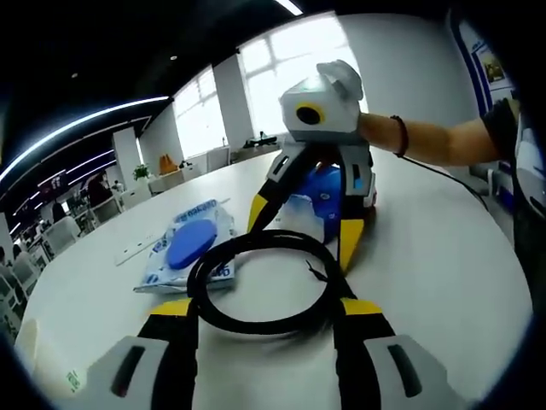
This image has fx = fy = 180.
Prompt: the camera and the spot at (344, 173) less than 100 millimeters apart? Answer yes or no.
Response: no

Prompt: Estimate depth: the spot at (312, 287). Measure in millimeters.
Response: 142

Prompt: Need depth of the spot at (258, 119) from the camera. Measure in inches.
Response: 101.7

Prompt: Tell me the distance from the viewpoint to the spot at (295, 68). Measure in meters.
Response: 1.901

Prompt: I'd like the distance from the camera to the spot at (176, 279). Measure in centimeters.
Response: 15.5

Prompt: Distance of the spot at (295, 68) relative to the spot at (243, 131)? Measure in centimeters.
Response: 133.8

